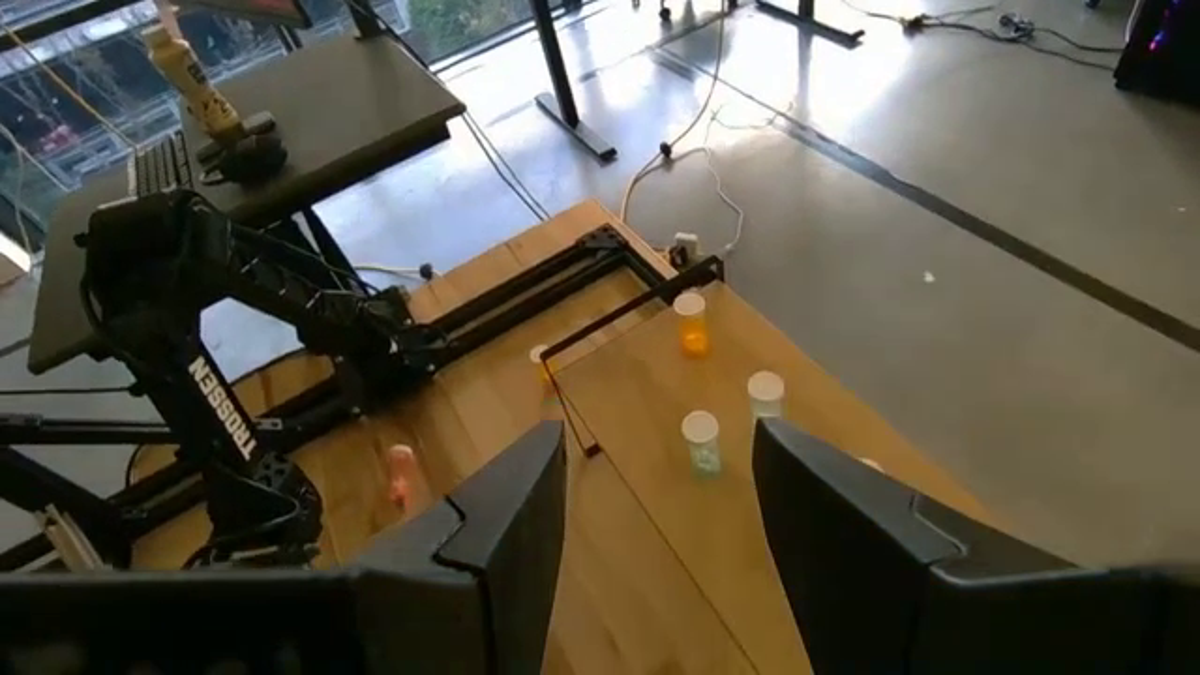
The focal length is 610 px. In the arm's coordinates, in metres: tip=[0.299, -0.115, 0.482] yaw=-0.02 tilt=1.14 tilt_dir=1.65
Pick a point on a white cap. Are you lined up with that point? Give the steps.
White cap: pixel (702, 428)
Going straight down, the gripper lands: below the picture
Offset right in the picture: about -0.005 m
Offset up in the picture: about 0.198 m
Picture right, in the arm's axes = (cos(yaw), sin(yaw)) = (cos(-0.02), sin(-0.02)) = (1.000, -0.020)
Picture up, in the arm's axes = (-sin(yaw), cos(yaw)) = (0.020, 1.000)
Move = offset right * picture right + offset up * picture up = -0.005 * (1.000, -0.020) + 0.198 * (0.020, 1.000) = (-0.001, 0.198) m
Goal = tip + move = (0.299, -0.115) + (-0.001, 0.198) = (0.298, 0.083) m
Length of the move = sqrt((-0.001)^2 + 0.198^2) = 0.198 m
Lined up (within 0.02 m)? 0.198 >= 0.02, so no
